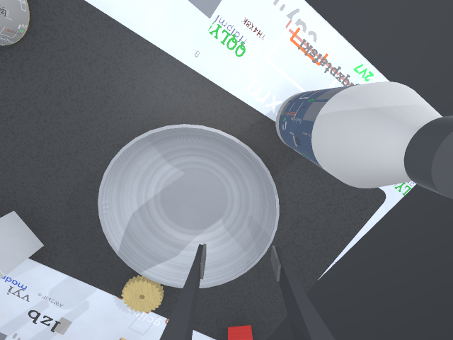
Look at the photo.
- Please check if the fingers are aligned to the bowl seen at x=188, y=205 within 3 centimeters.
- Nope.
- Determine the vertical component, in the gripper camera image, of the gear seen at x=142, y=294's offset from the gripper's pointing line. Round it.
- Go 15 centimeters down.
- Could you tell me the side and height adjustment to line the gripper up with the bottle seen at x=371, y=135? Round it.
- Just 6 centimeters right and 8 centimeters up.
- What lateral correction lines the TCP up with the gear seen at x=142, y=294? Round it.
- 12 centimeters left, roughly.
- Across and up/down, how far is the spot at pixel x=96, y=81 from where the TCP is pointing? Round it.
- I'd say 14 centimeters left and 11 centimeters up.
